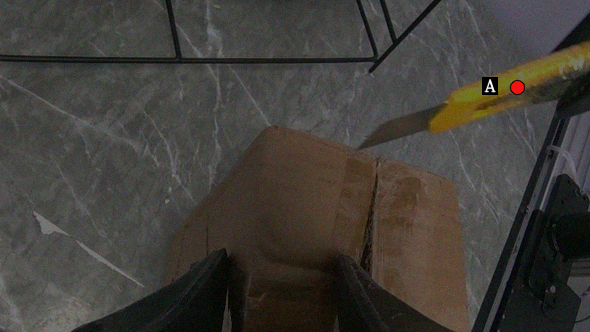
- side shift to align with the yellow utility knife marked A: Right by 3.6 inches.
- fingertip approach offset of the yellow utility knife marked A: 2.1 inches.
